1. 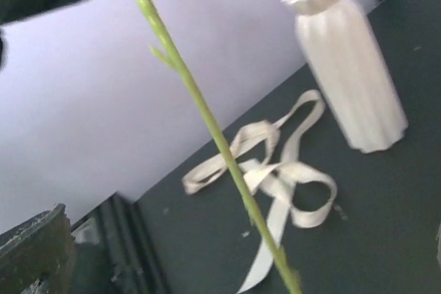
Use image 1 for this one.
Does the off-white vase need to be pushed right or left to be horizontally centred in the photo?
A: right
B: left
B: left
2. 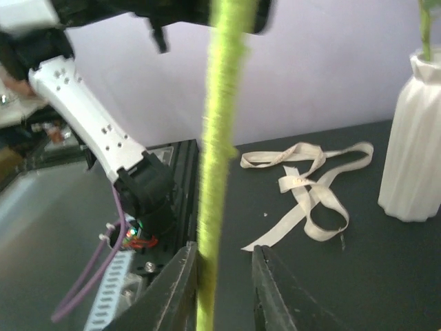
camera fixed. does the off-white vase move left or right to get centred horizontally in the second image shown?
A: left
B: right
A: left
